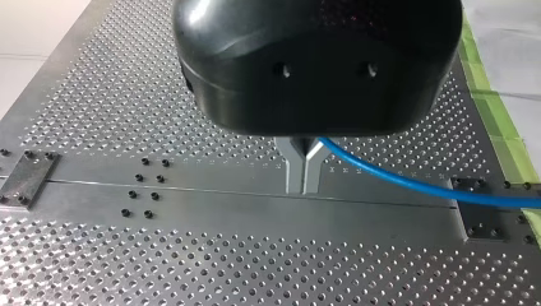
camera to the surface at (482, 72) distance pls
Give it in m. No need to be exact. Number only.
0.74
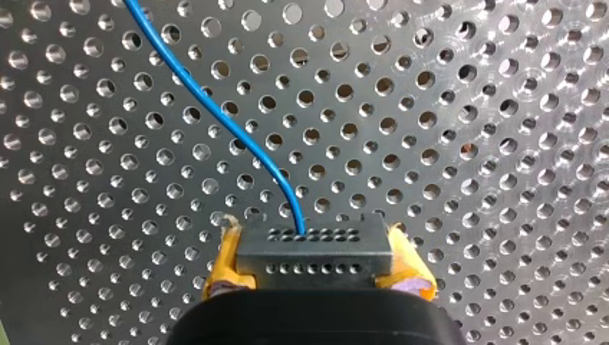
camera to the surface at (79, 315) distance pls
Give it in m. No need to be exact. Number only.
0.28
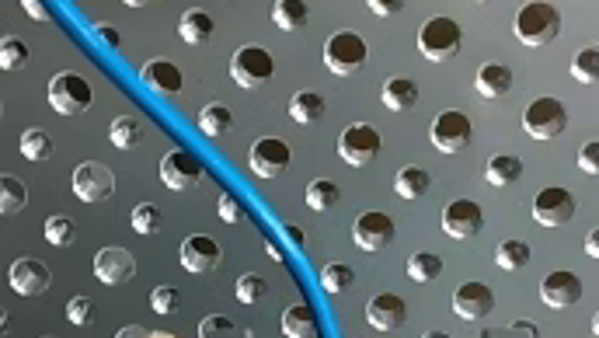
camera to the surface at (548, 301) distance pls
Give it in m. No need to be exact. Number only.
0.24
